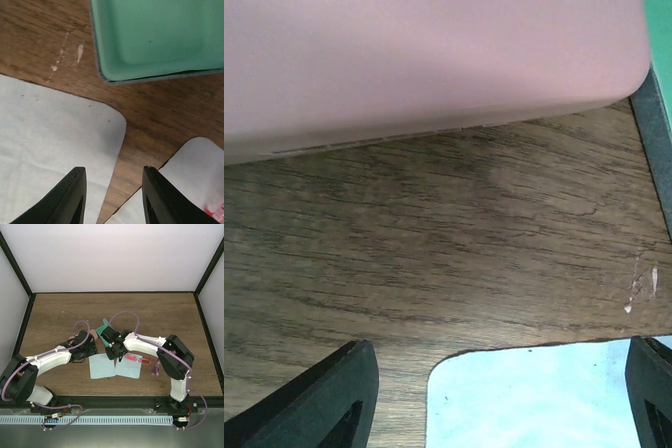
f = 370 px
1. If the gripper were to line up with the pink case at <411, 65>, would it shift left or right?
Left for the pink case at <411, 65>.
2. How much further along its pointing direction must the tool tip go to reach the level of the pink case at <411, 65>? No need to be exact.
0.03 meters from the fingertips.
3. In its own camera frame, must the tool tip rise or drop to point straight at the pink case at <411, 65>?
Shift up, then it points at the pink case at <411, 65>.
